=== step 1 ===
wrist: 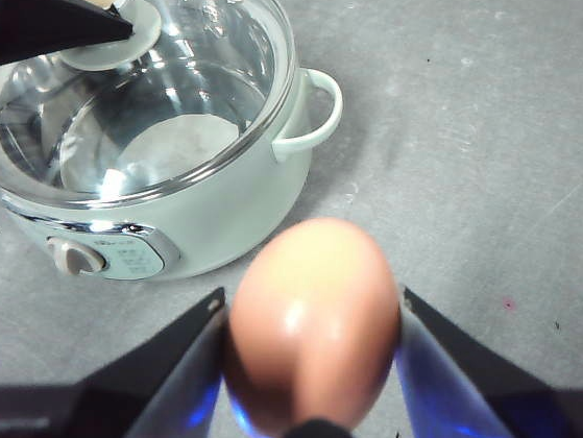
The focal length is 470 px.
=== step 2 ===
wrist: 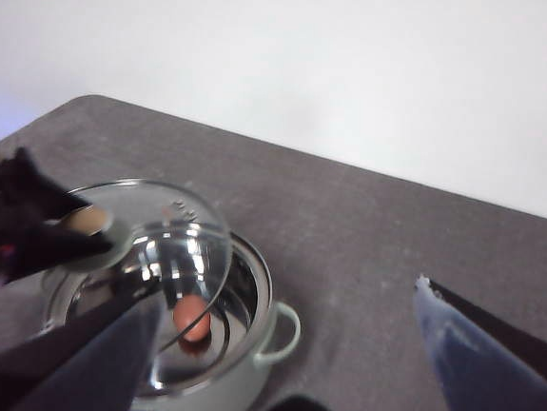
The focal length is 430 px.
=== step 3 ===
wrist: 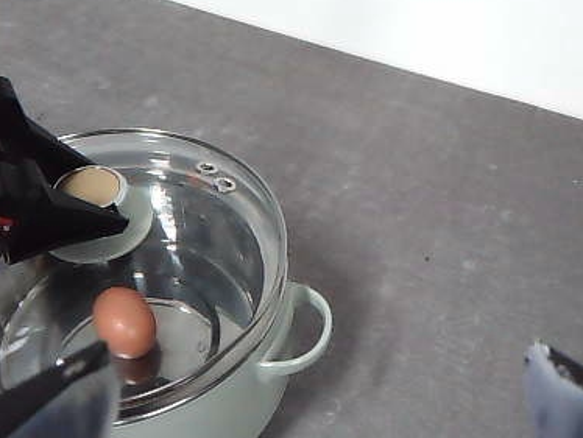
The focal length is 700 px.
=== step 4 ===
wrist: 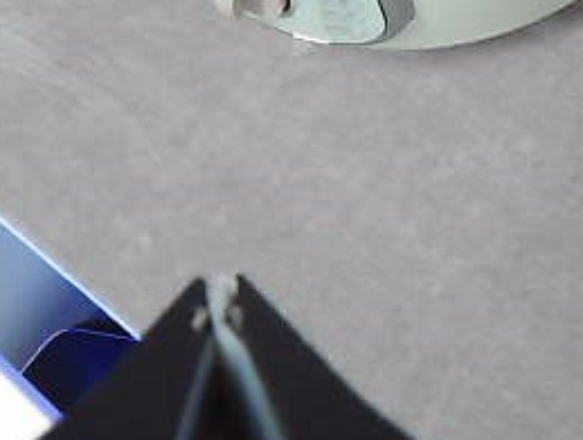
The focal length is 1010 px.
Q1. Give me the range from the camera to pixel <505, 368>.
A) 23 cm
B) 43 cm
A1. B) 43 cm

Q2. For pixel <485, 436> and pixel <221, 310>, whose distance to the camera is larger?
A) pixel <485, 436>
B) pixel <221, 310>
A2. A) pixel <485, 436>

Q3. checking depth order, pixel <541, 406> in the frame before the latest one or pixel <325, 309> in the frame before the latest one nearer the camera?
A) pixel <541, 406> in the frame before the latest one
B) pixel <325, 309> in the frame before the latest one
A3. A) pixel <541, 406> in the frame before the latest one

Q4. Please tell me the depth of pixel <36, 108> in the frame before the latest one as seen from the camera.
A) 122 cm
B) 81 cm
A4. B) 81 cm

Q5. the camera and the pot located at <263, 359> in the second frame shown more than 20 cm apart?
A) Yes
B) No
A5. A) Yes

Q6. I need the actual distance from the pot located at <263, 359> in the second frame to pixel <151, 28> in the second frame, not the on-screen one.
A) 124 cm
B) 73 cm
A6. B) 73 cm

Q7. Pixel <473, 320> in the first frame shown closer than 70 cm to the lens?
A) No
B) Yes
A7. B) Yes

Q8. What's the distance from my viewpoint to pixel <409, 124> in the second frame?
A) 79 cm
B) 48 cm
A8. A) 79 cm

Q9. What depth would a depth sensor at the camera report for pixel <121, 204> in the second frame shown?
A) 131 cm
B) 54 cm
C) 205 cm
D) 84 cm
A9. B) 54 cm

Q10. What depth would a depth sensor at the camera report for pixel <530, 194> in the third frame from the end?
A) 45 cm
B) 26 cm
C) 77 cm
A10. C) 77 cm

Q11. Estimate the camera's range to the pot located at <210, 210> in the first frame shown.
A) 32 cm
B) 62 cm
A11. A) 32 cm

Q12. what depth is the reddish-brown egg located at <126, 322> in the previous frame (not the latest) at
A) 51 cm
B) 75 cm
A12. A) 51 cm

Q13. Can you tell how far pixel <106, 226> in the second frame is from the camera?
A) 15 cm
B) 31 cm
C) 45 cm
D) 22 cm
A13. C) 45 cm

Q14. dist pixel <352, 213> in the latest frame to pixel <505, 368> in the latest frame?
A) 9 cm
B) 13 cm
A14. A) 9 cm

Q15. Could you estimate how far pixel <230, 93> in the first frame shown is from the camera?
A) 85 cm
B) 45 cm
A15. B) 45 cm

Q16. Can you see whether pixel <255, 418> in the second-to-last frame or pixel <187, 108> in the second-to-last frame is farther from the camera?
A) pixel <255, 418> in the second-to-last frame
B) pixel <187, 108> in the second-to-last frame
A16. B) pixel <187, 108> in the second-to-last frame

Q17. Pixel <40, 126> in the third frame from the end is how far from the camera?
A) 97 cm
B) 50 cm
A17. A) 97 cm

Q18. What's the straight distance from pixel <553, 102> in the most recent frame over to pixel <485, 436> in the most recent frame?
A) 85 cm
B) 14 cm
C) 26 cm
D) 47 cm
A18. B) 14 cm

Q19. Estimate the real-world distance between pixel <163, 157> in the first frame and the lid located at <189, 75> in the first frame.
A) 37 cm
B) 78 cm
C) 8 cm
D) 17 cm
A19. C) 8 cm

